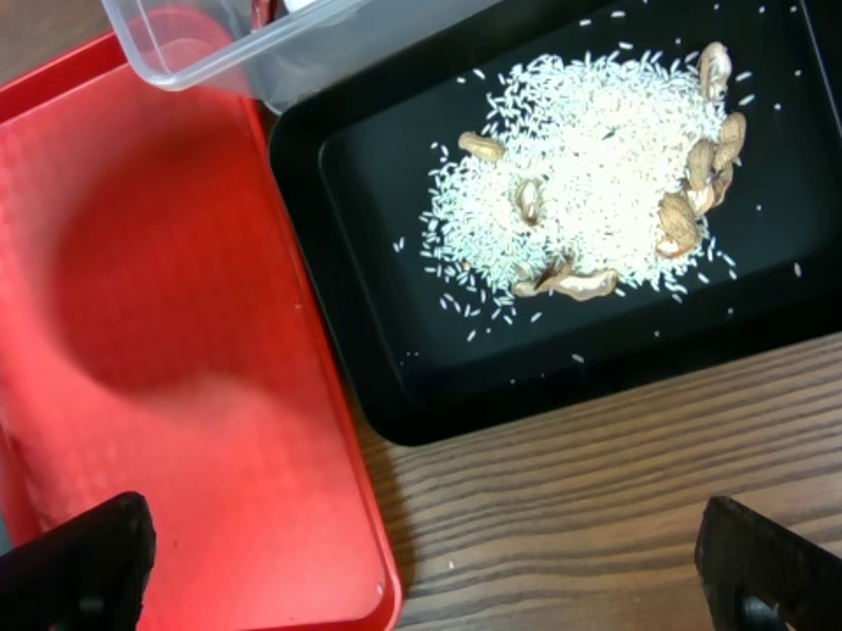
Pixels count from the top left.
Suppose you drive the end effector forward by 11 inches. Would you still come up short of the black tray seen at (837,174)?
Nope
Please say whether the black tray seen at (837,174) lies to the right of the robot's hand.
Yep
